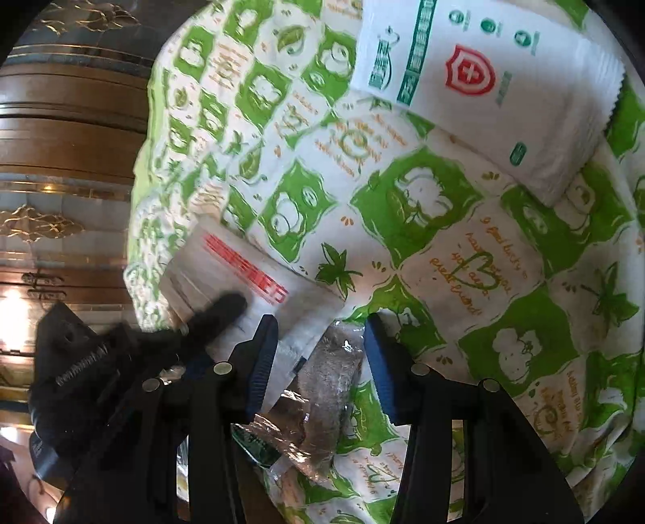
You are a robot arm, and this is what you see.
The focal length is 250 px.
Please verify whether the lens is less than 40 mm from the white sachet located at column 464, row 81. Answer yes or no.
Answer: no
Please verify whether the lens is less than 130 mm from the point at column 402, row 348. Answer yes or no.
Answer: yes
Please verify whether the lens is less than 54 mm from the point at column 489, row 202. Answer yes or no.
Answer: no
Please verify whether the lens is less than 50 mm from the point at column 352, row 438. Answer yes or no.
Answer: no
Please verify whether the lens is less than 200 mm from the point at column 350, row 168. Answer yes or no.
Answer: yes
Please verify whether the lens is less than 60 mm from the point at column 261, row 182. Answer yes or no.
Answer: no
